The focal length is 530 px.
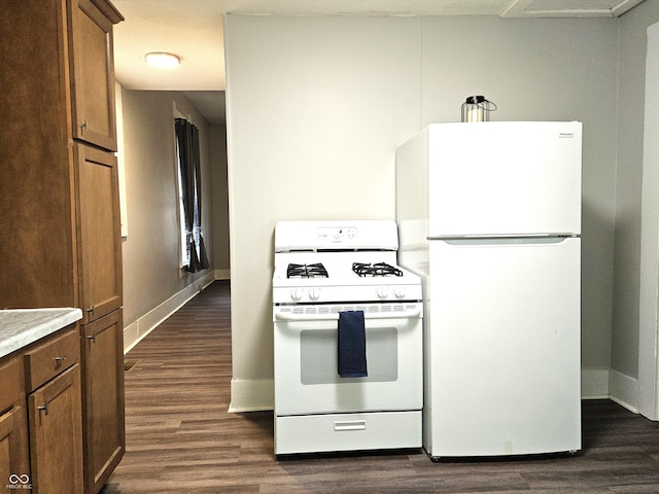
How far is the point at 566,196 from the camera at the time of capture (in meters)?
2.47

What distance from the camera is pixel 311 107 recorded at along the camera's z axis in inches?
124

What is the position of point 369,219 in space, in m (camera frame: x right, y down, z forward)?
(0.24, -0.17, 3.21)

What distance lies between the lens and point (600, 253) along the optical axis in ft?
10.8

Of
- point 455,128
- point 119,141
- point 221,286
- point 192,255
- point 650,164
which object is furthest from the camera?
point 221,286

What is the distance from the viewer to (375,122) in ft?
10.5

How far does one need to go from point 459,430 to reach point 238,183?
182cm

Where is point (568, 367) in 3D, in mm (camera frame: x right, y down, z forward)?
(1143, 578, 2510)

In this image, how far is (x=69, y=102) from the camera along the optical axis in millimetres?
1769

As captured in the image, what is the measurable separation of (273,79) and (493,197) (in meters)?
1.50

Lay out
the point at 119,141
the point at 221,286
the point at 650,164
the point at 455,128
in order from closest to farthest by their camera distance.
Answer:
the point at 455,128 < the point at 650,164 < the point at 119,141 < the point at 221,286

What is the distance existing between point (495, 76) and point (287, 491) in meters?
2.59

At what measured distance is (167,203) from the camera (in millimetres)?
6156

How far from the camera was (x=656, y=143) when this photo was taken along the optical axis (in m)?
2.89

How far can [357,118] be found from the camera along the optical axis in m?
3.19

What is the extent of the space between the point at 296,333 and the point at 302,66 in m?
1.62

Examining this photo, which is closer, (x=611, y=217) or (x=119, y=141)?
(x=611, y=217)

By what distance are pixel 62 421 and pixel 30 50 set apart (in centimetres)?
120

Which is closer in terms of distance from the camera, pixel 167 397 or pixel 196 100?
pixel 167 397

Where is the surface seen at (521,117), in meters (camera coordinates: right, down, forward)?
(1.19, -0.80, 3.24)

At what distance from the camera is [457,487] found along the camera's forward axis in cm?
227

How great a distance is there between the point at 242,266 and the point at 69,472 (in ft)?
5.35

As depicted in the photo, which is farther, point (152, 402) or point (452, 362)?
point (152, 402)
